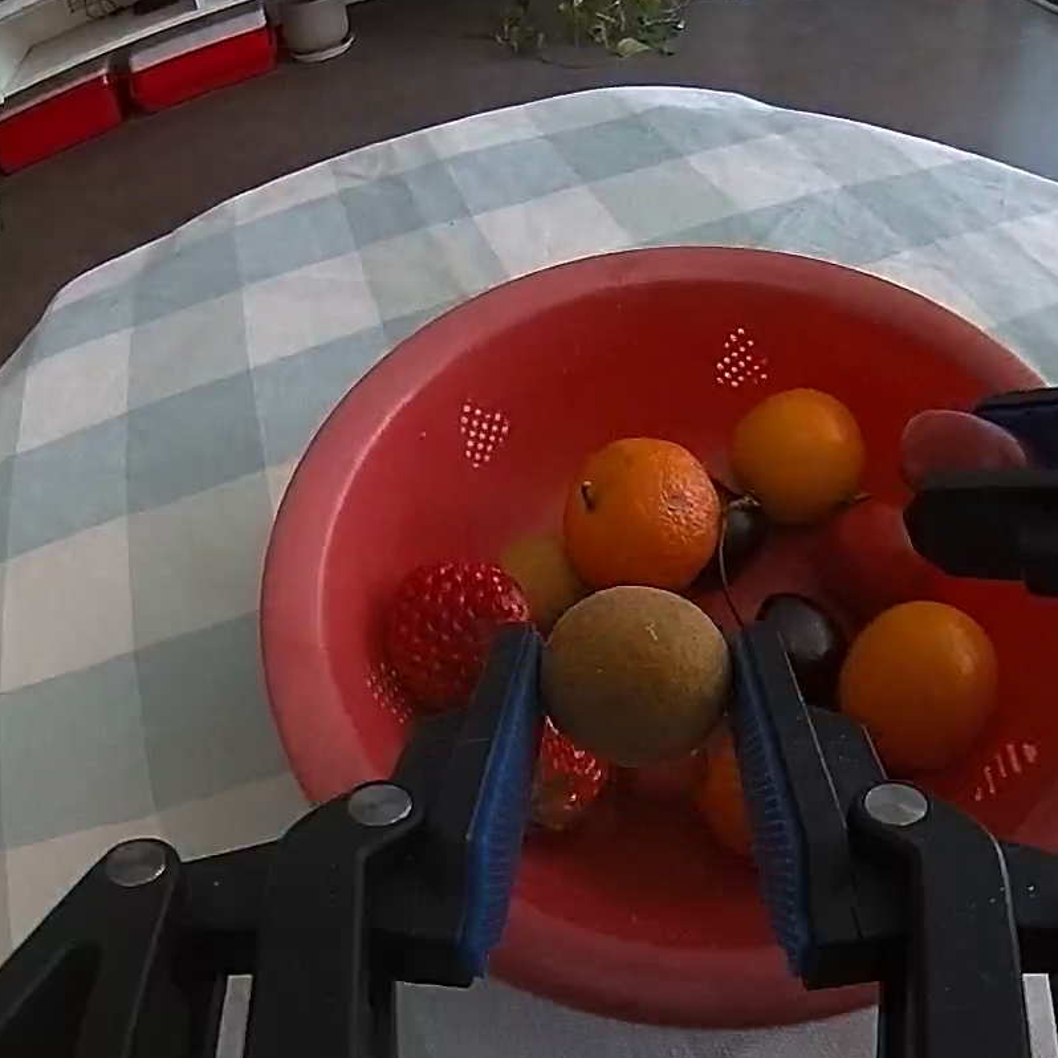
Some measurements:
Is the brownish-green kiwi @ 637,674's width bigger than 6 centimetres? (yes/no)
no

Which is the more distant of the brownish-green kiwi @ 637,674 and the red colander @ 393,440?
the red colander

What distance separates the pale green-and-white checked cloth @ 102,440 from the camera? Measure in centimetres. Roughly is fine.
26 centimetres

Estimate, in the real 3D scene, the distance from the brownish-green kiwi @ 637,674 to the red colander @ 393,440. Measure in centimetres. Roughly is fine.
11 centimetres

